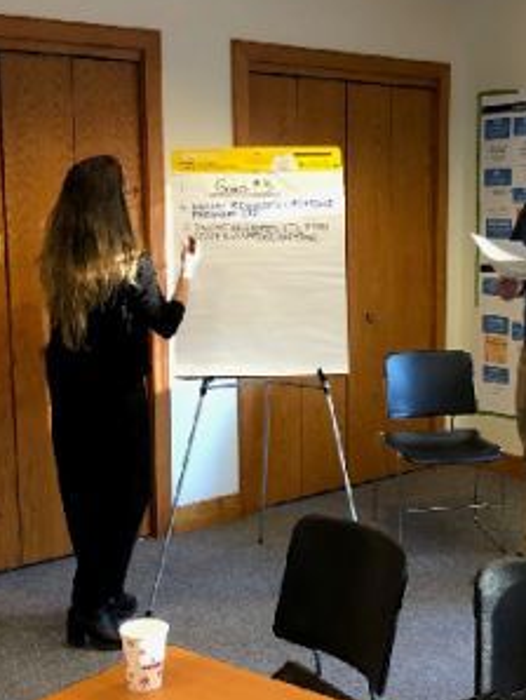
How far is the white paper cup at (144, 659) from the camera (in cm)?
157.6
